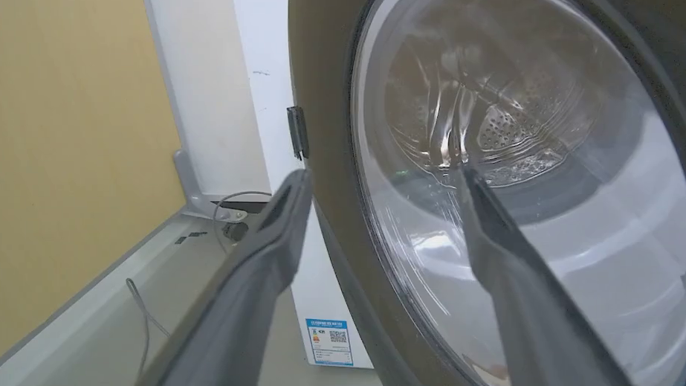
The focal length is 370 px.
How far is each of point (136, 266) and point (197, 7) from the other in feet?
2.262

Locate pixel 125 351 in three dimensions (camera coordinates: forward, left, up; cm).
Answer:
(81.2, 43.8, -32.0)

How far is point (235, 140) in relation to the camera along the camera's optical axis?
109.9 cm

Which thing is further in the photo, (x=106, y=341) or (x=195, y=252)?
(x=195, y=252)

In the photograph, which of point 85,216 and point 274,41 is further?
point 85,216

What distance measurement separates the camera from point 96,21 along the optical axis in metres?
0.832

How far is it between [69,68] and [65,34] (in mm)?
68

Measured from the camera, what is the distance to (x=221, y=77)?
1009 millimetres

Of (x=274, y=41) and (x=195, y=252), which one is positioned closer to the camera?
(x=274, y=41)

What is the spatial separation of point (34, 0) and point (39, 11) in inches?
0.82

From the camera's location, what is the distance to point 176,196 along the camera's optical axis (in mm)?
1116

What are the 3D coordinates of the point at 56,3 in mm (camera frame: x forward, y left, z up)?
(752, 582, 385)

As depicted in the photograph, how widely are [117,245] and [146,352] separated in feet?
0.942

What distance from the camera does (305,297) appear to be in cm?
58.9

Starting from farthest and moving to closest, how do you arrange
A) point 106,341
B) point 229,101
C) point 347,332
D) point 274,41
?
point 229,101 > point 106,341 > point 347,332 > point 274,41

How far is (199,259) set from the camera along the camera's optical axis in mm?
1060

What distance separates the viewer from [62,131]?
80.2 cm

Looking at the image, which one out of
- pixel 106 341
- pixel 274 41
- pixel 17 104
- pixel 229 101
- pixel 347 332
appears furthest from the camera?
pixel 229 101

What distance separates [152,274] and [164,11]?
2.251 feet

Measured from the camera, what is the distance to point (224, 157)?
1.137m

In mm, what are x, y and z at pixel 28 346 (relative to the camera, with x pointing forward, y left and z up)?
(797, 622, -304)

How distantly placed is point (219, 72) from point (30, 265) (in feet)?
1.916

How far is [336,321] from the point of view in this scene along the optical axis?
1.968 feet
